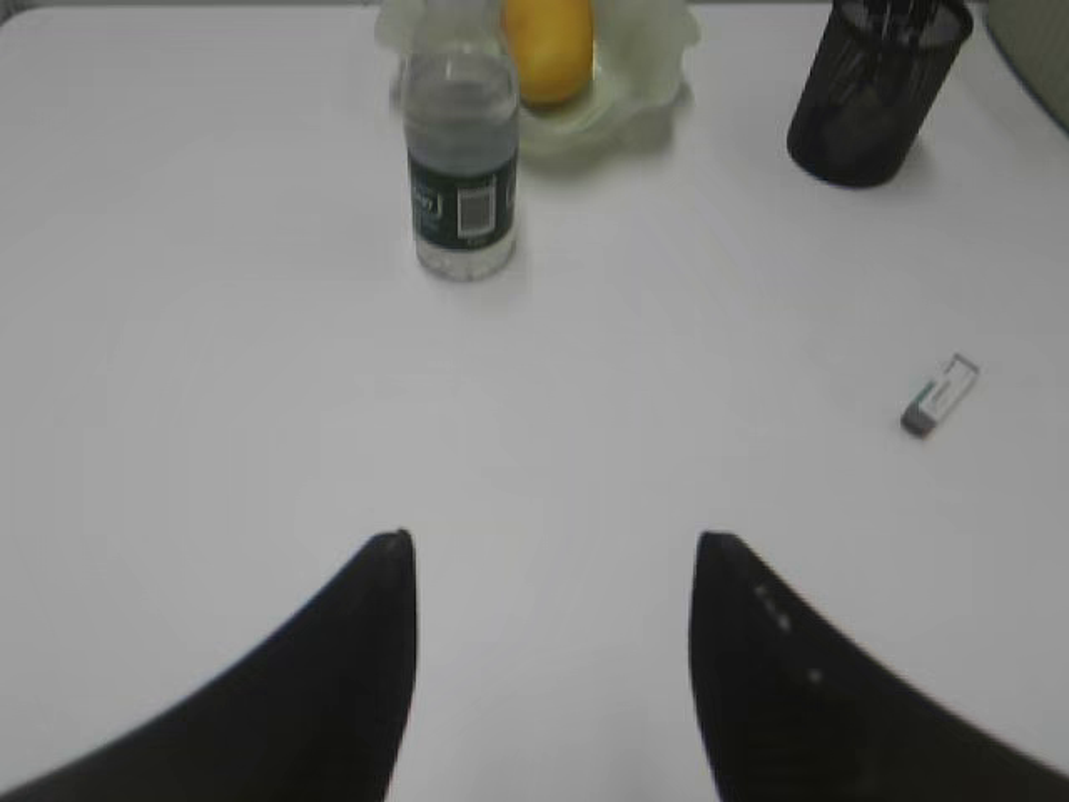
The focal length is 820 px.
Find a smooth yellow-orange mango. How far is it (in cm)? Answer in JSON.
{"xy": [547, 32], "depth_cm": 54.0}
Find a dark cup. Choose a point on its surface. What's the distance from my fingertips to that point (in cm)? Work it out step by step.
Where the fingertips would meet: pixel (550, 588), depth: about 12.0 cm
Dark cup: pixel (886, 57), depth: about 47.0 cm
Forward = object depth - fingertip depth = 47.0 - 12.0 = 35.0 cm
Right of the fingertips: about 19.7 cm
Down from the fingertips: about -21.0 cm
Total distance = sqrt(forward^2 + right^2 + down^2) = sqrt(35.0^2 + 19.7^2 + (-21.0)^2) = 45.3 cm
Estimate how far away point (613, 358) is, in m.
0.45
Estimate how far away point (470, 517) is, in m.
0.39
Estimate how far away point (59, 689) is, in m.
0.33
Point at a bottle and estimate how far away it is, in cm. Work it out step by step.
Position in the image: (461, 84)
Opposite edges: (406, 140), (516, 140)
Apparent size = 516 - 406 = 110 px
Real size: about 5.5 cm
Distance = focal length * real size / apparent size = 820 * 5.5 / 110 = 41.0 cm
